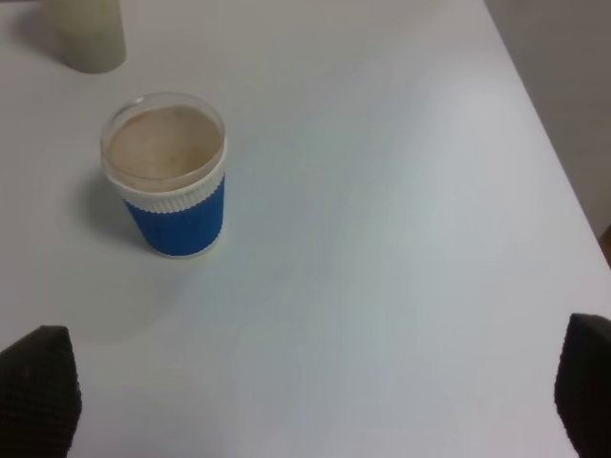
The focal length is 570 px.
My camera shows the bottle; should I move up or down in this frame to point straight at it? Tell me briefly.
Move up in the image.
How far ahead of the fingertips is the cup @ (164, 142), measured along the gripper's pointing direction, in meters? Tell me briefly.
About 0.258 m, forward only.
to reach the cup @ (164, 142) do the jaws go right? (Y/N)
N.
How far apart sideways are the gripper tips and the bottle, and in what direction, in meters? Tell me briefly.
0.177 m left or so.
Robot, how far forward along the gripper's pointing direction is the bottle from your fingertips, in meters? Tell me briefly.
The bottle: 0.399 m.
